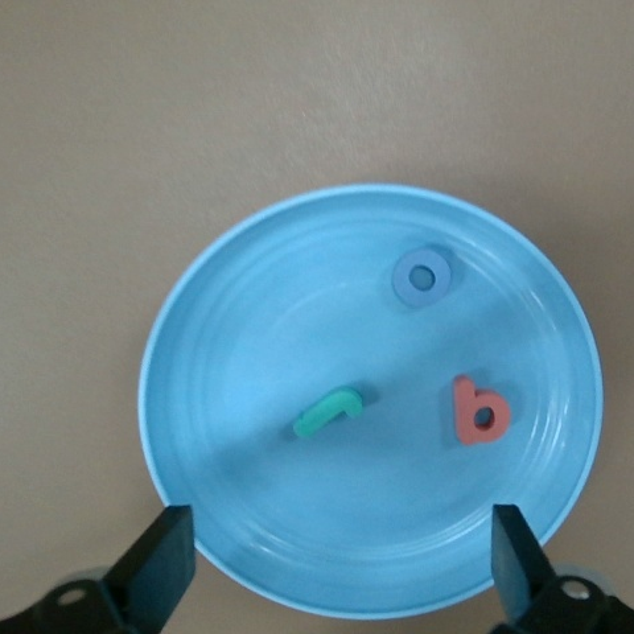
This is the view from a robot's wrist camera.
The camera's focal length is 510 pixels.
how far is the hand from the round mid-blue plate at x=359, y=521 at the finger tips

9.2 centimeters

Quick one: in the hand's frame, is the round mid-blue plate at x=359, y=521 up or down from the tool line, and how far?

down: 4.2 centimeters

